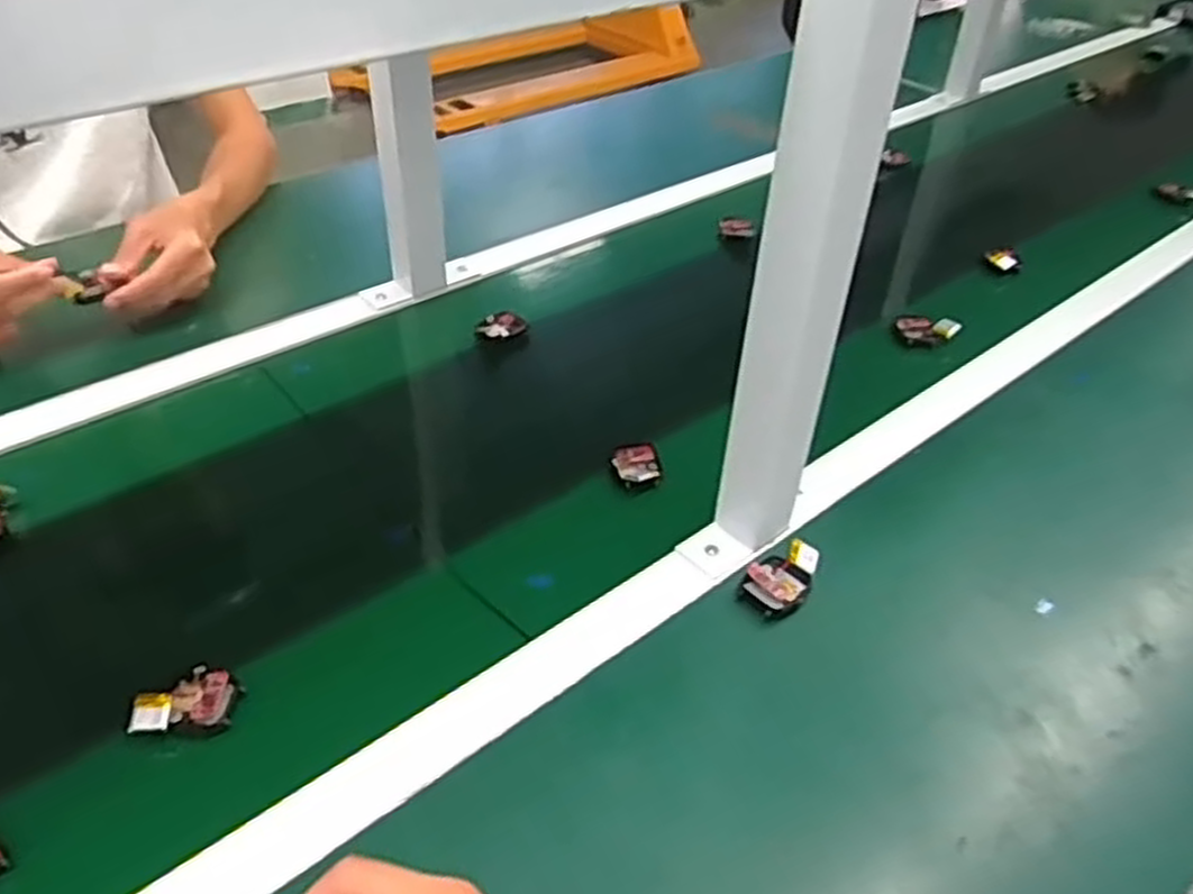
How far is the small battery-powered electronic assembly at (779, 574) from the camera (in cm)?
60.6
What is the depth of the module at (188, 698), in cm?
51.8
